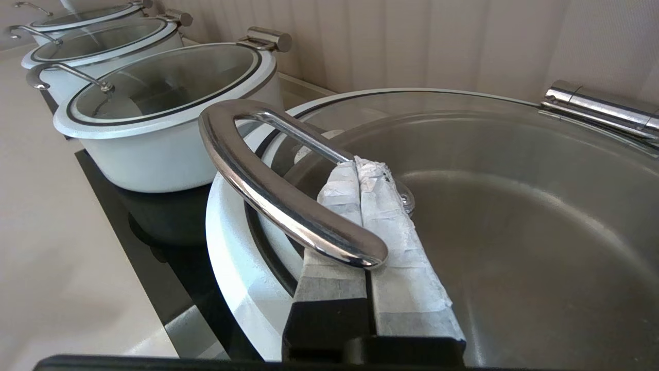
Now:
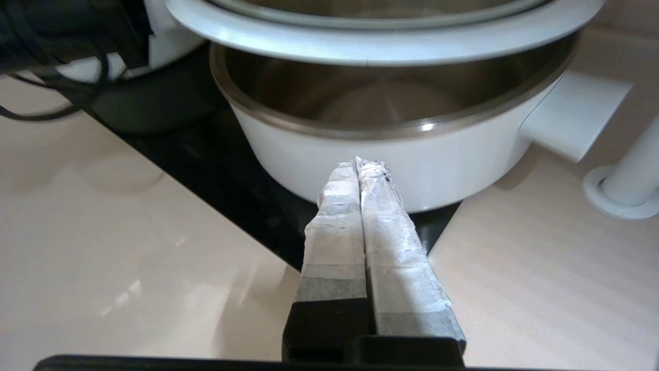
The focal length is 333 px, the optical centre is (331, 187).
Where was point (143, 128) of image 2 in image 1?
[166, 266]
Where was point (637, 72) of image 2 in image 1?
out of view
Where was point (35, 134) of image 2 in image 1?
[55, 245]
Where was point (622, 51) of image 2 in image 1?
out of view
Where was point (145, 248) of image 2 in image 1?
out of view
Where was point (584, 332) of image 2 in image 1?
out of view
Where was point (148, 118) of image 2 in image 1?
[175, 253]
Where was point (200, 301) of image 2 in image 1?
out of view
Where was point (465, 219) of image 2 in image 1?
out of view
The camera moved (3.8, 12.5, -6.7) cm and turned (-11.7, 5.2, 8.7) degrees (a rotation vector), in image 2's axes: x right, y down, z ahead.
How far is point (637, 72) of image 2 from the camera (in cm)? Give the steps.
In image 1: out of view, so can't triangulate
Depth ~ 37.1 cm
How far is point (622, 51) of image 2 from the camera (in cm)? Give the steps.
In image 1: out of view, so can't triangulate
Depth ~ 39.5 cm
